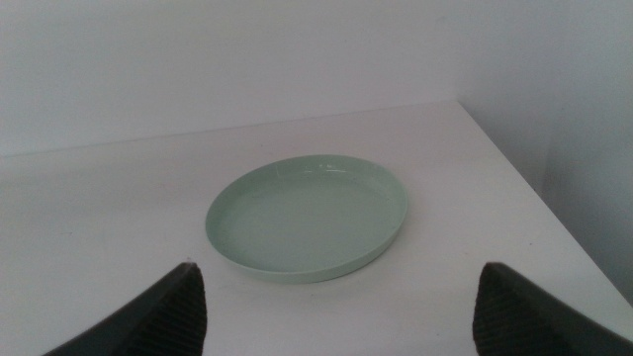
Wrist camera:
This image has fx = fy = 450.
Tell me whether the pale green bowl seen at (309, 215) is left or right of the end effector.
Left.
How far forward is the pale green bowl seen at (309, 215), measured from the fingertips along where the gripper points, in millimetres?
Approx. 292 millimetres.
